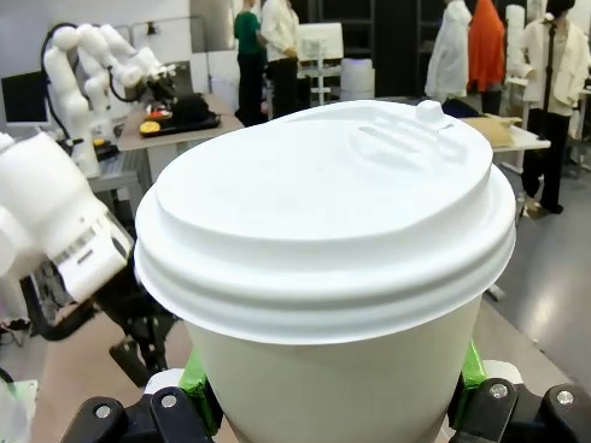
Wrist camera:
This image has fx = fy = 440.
[request] So how far away from us is point column 310, row 29 in this picture in feet?
[reply] approximately 15.1 feet
[request] So how far away from us is point column 551, row 104 in this picture in feet?
[reply] approximately 8.5 feet
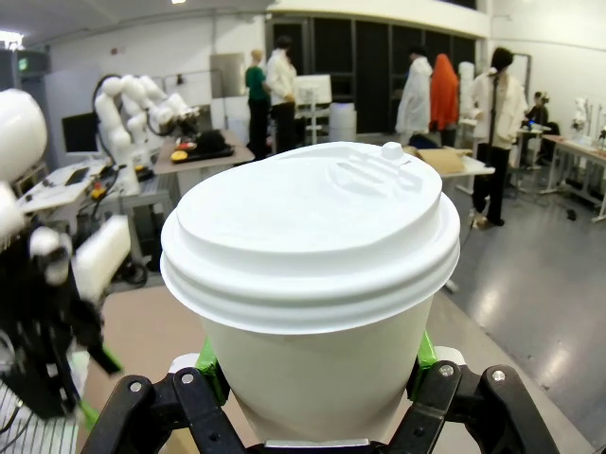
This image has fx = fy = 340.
[request] So how far away from us is the glossy grey floor near column 540, row 284 in this picture in feet?
[reply] approximately 7.2 feet
[request] So how far away from us is point column 514, row 112 in this picture in feet?
[reply] approximately 8.1 feet
